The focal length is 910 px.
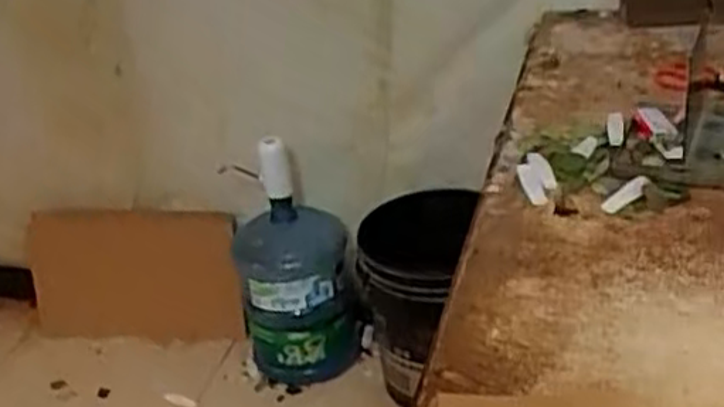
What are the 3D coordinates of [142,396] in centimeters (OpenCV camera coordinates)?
(-51.3, 45.1, 214.0)

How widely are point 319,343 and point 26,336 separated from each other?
31.67 inches

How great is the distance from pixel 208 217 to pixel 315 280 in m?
0.364

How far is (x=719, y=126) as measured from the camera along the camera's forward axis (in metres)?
1.227

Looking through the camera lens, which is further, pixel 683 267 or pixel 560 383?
pixel 683 267

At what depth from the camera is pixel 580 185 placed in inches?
46.49

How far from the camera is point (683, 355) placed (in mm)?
894

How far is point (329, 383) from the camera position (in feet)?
6.563

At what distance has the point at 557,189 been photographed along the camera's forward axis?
1161mm

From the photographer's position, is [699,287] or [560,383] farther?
[699,287]

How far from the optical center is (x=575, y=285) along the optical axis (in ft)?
3.286

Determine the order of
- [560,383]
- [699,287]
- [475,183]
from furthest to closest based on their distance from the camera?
[475,183] → [699,287] → [560,383]

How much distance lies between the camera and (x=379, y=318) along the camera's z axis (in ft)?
6.303

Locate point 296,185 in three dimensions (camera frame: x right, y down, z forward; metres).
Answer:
(-0.137, -0.039, 1.925)

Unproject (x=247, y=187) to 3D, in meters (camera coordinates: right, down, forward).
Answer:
(-0.242, -0.033, 1.931)

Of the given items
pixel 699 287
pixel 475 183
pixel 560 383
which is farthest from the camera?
pixel 475 183

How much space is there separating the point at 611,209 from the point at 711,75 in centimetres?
43.2

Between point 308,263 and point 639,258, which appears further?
point 308,263

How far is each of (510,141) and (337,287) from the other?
30.43 inches

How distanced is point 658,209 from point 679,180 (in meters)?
0.096

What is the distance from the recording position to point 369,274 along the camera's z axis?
6.237 feet

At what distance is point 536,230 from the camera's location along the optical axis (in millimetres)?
1116

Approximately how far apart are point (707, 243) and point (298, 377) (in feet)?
3.784
